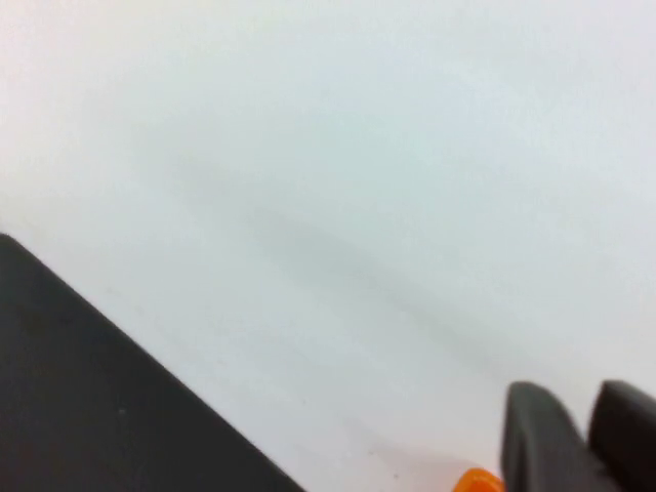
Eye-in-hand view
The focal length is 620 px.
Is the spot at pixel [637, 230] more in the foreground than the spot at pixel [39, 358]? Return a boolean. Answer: true
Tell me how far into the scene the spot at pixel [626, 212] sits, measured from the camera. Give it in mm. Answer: I'd estimate 238mm.
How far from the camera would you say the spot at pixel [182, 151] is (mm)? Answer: Approximately 357mm.
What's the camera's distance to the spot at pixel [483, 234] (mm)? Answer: About 274mm.
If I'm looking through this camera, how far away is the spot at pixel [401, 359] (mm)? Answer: Close to 333mm.
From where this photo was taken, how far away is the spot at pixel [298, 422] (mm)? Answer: Estimated at 406mm.
